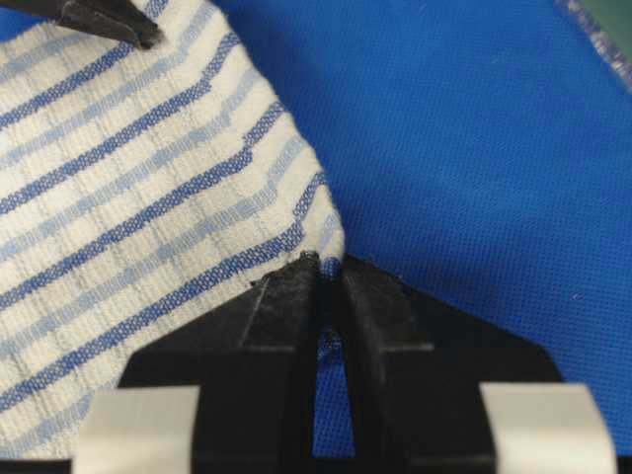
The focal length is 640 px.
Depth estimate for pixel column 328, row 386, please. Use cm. 18.1 cm.
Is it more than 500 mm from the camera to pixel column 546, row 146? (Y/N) N.
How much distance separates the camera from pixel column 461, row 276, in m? 0.182 m.
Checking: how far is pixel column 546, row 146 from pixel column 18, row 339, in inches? 6.5 in.
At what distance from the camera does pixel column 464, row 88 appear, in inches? 8.0 in.
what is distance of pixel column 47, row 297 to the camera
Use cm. 18.4 cm.
